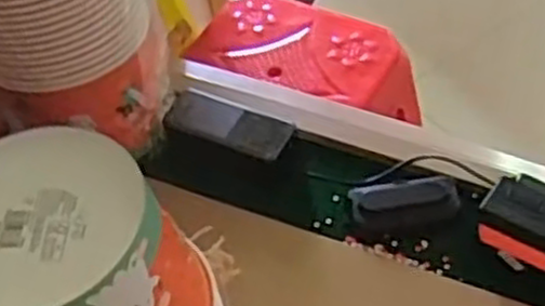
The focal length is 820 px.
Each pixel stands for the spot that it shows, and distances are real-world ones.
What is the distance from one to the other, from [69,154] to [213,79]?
42.3cm

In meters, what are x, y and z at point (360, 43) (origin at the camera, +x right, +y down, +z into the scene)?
(0.125, -0.155, 1.171)

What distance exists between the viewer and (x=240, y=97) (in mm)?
869

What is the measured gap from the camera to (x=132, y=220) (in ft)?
1.55

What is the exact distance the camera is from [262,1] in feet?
4.13

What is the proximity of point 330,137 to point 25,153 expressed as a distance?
15.26 inches

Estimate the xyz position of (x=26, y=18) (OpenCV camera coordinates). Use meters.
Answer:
(-0.202, -0.110, 0.700)

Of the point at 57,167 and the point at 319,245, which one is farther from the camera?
the point at 319,245

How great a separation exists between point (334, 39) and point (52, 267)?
792mm

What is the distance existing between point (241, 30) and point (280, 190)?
482 mm

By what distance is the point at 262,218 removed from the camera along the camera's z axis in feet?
2.58

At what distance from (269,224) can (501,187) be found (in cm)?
21.8

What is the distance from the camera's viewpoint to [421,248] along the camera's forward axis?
0.76 meters

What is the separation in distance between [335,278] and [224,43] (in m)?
0.57

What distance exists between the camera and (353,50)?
1171 millimetres

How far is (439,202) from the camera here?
0.76 metres

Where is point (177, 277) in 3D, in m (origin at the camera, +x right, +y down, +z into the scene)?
(-0.060, 0.079, 0.520)

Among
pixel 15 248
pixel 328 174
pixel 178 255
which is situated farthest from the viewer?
pixel 328 174

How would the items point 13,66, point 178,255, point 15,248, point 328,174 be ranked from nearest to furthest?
1. point 15,248
2. point 178,255
3. point 13,66
4. point 328,174

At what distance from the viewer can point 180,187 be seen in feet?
2.68

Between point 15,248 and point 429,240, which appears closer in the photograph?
point 15,248

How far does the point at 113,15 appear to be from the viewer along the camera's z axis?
0.73m

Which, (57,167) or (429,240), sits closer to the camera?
(57,167)
